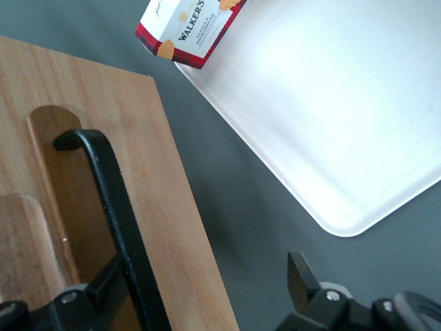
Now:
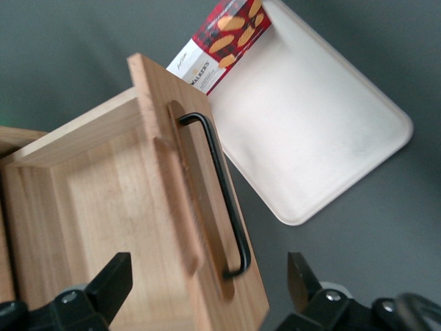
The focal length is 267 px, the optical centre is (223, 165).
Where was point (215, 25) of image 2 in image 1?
out of view
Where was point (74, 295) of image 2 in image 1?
on the gripper
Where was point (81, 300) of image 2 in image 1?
on the gripper
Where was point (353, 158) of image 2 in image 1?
out of view
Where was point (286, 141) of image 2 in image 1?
[330, 113]
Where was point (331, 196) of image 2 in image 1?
[407, 194]
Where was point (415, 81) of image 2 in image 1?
out of view
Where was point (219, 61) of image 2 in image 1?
[219, 0]
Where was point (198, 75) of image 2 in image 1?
[190, 23]
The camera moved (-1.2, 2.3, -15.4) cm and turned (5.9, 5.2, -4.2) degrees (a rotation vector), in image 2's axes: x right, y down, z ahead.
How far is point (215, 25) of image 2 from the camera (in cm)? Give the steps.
Match in image 1: out of view, so can't triangulate
Depth ~ 42.4 cm
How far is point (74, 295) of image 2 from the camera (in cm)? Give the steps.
Match in image 1: it moves with the camera, so can't triangulate
Depth ~ 10.0 cm
